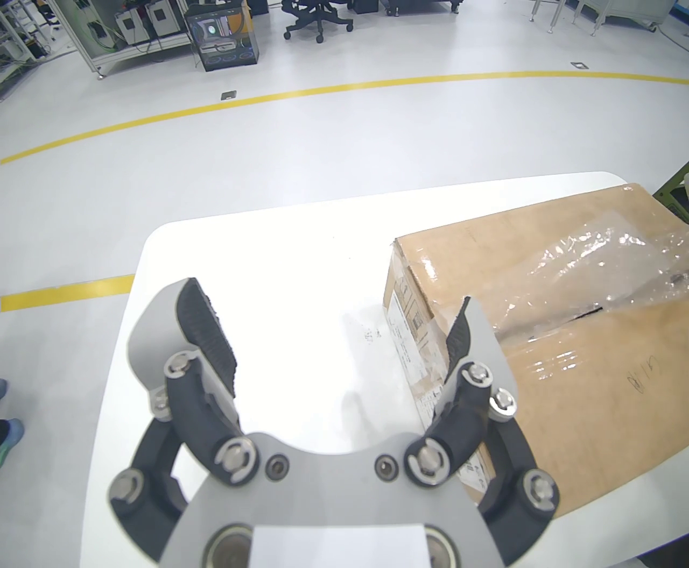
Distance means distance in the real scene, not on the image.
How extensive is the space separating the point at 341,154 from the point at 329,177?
202 mm

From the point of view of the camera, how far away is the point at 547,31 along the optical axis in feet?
7.547

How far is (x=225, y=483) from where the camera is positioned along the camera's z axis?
0.185 feet

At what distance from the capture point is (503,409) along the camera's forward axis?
0.260 feet

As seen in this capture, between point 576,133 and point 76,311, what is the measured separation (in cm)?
300.4

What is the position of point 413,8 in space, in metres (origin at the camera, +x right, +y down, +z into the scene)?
(0.831, -2.980, 2.527)

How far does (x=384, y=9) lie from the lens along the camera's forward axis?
2.585m

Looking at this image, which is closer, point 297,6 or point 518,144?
point 518,144

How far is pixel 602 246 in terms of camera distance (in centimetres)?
23.6

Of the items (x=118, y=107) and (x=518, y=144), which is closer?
(x=518, y=144)

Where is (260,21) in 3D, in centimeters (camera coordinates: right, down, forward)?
(-81.7, -285.1, 257.5)

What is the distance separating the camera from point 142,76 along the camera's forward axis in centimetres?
214.4

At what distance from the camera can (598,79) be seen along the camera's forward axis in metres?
1.850

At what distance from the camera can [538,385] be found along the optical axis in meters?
0.181

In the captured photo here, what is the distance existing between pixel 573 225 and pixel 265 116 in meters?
1.978

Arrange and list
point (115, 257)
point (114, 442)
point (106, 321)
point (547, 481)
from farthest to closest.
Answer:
point (115, 257) → point (106, 321) → point (114, 442) → point (547, 481)

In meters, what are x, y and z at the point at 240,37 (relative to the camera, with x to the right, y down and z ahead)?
(-0.773, -2.007, 1.944)

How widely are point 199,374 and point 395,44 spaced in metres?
3.056

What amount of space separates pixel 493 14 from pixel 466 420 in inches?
166.29

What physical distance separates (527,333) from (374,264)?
0.264 meters

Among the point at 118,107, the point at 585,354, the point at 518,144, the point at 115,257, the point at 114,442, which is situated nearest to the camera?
the point at 585,354

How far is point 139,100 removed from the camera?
6.372 feet

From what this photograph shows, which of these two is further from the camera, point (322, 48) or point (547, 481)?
point (322, 48)
